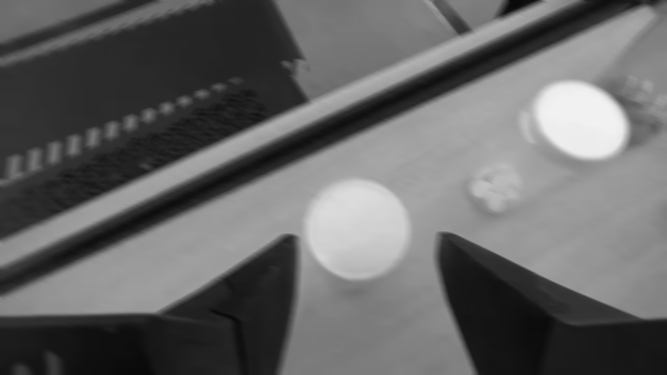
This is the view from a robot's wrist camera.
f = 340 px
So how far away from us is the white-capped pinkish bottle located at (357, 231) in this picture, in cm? 8.3 centimetres.
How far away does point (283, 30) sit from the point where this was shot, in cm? 127.0 centimetres.
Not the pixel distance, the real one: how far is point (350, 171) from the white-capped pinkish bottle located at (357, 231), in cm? 7.4 centimetres.
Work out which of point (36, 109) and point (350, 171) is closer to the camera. Point (350, 171).
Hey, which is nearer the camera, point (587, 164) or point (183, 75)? Point (587, 164).
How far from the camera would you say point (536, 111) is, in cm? 9.6 centimetres.
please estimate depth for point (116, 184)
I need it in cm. 48.5 centimetres.
